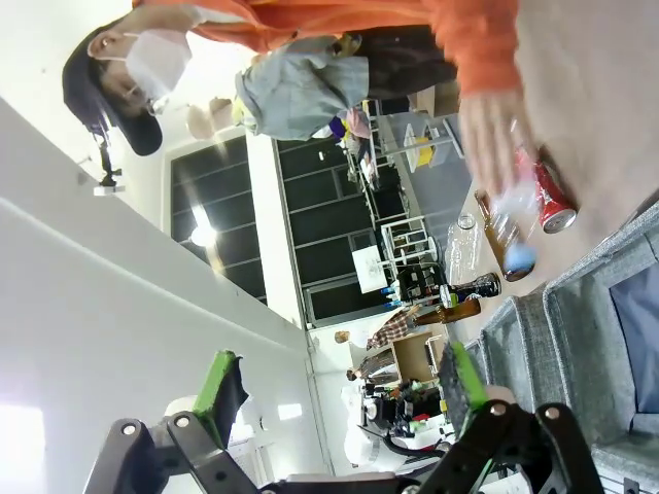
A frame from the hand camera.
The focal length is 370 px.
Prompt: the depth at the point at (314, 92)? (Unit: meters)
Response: 1.300

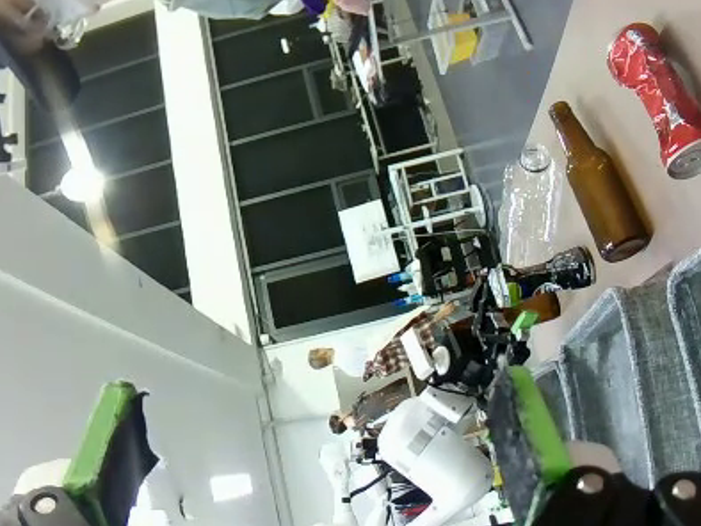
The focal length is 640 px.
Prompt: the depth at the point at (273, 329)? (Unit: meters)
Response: 5.674

